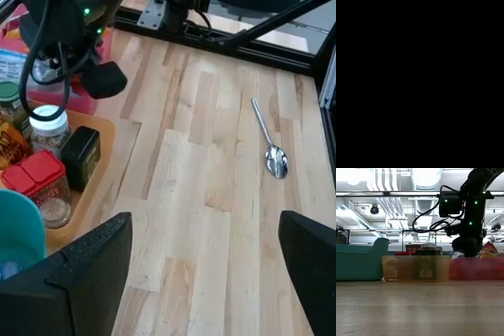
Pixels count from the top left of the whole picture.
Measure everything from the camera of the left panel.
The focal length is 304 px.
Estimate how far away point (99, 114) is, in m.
0.546
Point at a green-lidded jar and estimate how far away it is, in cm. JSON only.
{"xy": [5, 96], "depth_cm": 39.0}
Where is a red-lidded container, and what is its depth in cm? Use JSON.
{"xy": [39, 177], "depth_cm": 35.8}
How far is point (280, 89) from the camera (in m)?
0.683
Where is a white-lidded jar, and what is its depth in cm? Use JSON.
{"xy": [48, 126], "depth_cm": 37.4}
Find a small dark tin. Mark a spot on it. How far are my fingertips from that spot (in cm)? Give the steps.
Where the fingertips would meet: pixel (207, 223), depth ≈ 11.0 cm
Small dark tin: pixel (81, 155), depth ≈ 38.7 cm
Ahead = object depth - fingertip depth = 38.7 - 11.0 = 27.7 cm
Right of the fingertips ≈ -13.6 cm
Down from the fingertips ≈ -3.9 cm
Distance = √(ahead² + right² + down²) = √(27.7² + (-13.6)² + (-3.9)²) = 31.1 cm
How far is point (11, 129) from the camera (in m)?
0.405
